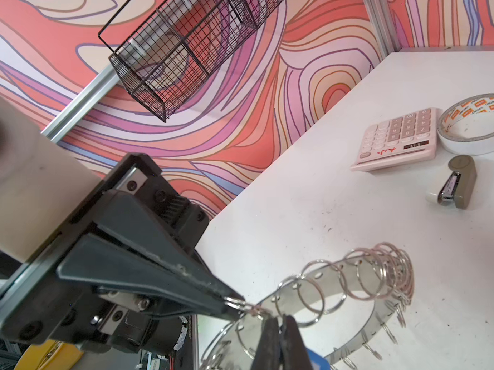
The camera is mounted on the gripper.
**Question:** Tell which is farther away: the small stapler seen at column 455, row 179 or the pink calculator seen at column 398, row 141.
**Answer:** The pink calculator

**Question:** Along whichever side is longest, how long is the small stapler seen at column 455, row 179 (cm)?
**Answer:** 6.0cm

